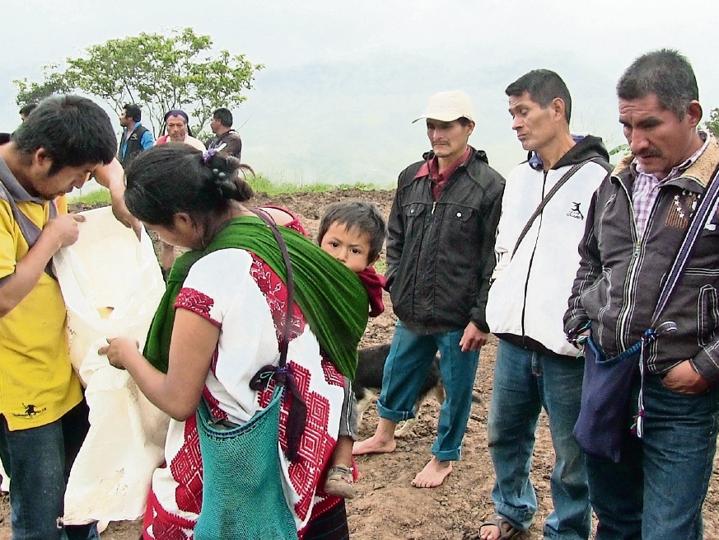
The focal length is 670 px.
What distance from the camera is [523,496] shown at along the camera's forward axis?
3148 mm

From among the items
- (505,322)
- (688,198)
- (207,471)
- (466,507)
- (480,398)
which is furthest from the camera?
(480,398)

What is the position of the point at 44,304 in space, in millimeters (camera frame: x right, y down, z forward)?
(-1000, 110, 2114)

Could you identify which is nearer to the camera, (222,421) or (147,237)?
(222,421)

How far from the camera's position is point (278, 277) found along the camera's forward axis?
1.70 m

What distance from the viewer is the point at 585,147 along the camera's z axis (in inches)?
109

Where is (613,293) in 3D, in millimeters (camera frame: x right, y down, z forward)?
(806, 76, 2151)

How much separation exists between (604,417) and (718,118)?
439 inches

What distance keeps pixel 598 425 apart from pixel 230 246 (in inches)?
52.1

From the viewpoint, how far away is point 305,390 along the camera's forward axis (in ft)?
5.81

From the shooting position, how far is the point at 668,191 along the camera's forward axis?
6.76 feet

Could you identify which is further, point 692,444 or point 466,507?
point 466,507

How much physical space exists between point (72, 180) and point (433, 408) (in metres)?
3.12

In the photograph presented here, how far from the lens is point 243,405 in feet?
5.56

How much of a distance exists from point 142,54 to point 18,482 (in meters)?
17.2

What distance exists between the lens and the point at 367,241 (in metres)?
2.23

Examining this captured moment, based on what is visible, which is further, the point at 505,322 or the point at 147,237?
the point at 505,322

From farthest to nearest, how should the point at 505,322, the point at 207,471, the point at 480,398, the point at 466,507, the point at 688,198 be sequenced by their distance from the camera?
1. the point at 480,398
2. the point at 466,507
3. the point at 505,322
4. the point at 688,198
5. the point at 207,471

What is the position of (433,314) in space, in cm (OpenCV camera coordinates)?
(37, 22, 334)

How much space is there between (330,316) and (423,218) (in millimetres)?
1646

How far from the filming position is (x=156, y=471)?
6.14 feet

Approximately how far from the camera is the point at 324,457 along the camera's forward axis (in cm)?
181

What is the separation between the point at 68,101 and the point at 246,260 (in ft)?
2.86
